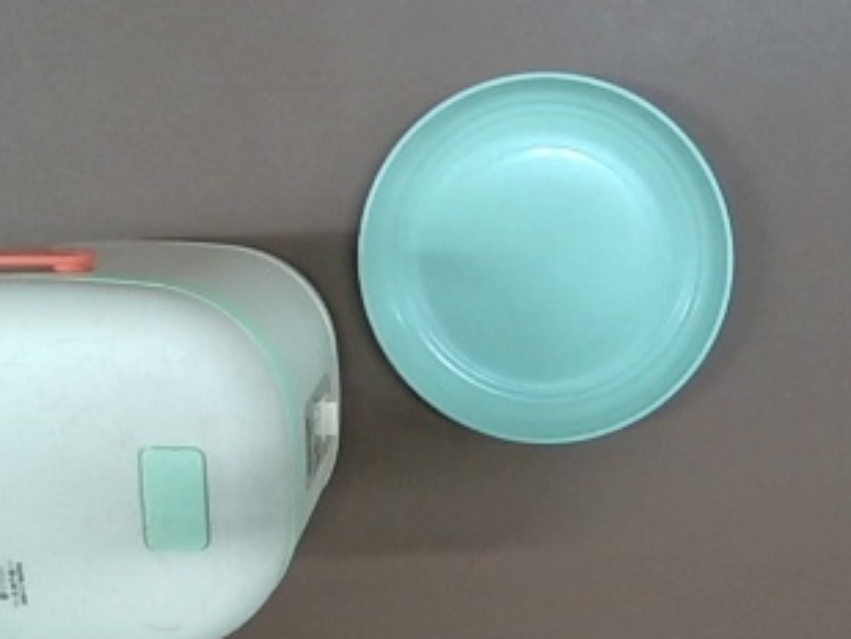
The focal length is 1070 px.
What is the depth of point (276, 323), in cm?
48.1
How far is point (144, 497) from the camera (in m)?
0.426
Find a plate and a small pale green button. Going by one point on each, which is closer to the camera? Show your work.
Plate: pixel (546, 243), depth: about 58.5 cm
Small pale green button: pixel (174, 475), depth: about 42.4 cm
Comparison: 42.4 < 58.5
Answer: small pale green button
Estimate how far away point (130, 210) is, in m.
0.583
